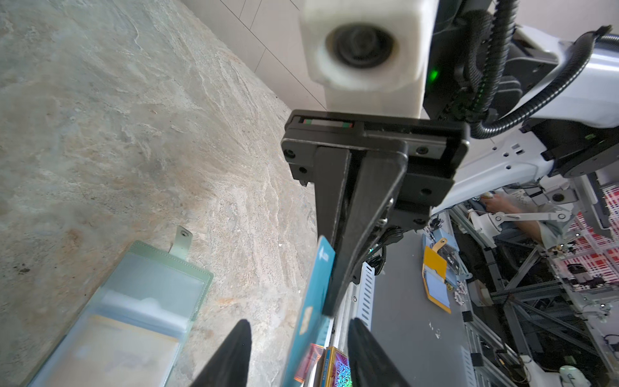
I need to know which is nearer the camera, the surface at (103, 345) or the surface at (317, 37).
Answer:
The surface at (317, 37)
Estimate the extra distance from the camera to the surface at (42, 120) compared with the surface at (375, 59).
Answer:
20.3cm
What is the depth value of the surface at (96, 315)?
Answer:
21.7cm
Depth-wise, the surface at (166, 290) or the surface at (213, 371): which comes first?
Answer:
The surface at (213, 371)
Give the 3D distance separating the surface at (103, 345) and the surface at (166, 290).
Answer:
6.8cm
